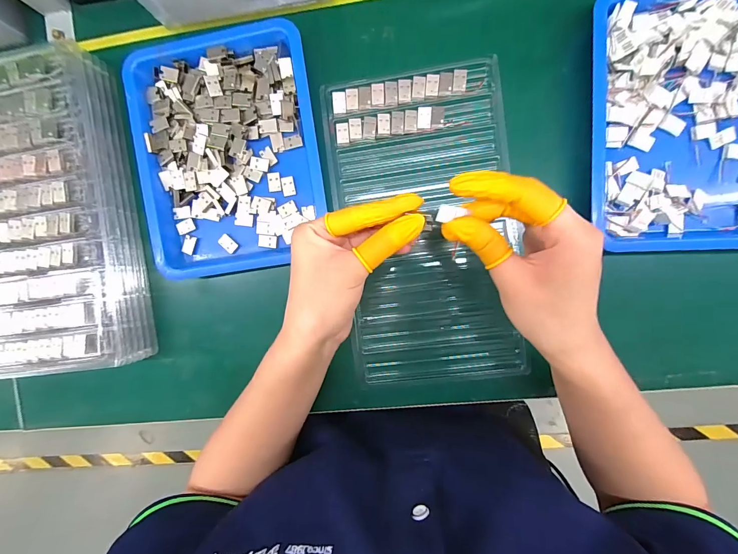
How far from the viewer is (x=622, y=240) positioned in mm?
293

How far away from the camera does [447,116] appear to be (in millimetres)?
312

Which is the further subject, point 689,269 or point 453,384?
point 689,269

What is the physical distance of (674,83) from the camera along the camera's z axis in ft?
0.945

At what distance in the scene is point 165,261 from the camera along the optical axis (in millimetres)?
328

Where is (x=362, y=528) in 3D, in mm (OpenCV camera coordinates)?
(-4, 148, 199)

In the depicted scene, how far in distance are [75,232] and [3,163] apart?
3.58 inches

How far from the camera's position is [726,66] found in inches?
11.27

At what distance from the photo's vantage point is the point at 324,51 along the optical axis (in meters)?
0.321

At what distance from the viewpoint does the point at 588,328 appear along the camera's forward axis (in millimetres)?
208

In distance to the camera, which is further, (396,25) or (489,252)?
(396,25)

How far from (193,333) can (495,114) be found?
14.39 inches

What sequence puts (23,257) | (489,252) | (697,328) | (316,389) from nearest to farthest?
(489,252) < (316,389) < (23,257) < (697,328)

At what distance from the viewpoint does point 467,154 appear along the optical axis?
0.316m

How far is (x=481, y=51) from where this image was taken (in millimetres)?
314

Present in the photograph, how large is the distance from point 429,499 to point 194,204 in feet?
1.060

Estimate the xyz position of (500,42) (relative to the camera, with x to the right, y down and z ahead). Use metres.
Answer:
(0.121, -0.215, 0.312)

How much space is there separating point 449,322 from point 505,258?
0.134m

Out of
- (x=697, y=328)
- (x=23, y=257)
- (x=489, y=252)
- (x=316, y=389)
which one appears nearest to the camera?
(x=489, y=252)

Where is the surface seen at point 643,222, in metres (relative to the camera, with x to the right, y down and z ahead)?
(0.236, -0.047, 0.291)

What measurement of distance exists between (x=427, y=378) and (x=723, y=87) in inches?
14.07

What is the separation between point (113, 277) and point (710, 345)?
1.942ft

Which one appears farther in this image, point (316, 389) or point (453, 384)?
point (453, 384)
